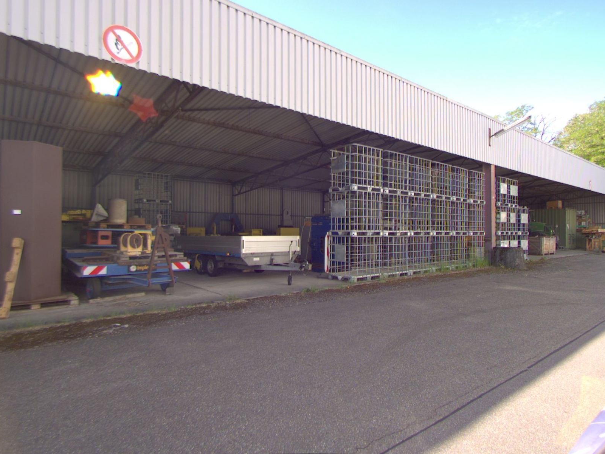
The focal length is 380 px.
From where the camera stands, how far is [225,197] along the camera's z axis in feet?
75.5

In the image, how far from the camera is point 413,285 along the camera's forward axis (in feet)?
30.8

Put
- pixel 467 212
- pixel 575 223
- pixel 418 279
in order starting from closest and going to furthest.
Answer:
pixel 418 279 → pixel 467 212 → pixel 575 223

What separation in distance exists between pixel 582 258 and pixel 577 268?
16.3 ft

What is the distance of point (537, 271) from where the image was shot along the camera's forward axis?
12.4 m

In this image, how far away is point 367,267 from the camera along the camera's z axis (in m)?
9.78

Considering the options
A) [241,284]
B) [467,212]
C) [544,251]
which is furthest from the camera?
[544,251]

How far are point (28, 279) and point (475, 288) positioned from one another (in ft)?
30.0

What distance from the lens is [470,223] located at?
16.4 m

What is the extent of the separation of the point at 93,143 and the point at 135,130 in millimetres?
3486

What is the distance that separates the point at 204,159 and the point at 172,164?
5.87ft

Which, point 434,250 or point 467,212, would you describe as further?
point 467,212

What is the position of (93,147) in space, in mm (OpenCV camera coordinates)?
(-8605, -3154, 15703)

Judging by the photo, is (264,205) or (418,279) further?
(264,205)

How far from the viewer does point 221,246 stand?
9.95 metres

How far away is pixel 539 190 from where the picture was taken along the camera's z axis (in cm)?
3482

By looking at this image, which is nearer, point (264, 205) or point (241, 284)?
point (241, 284)

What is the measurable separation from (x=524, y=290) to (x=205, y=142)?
500 inches

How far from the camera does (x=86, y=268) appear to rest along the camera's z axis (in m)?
6.40

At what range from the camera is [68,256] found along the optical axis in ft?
27.0

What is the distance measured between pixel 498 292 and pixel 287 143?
10810 mm

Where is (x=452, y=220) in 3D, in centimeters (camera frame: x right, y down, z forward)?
(576, -24, 1424)

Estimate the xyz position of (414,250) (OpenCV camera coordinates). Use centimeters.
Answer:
(367, 74, 1220)
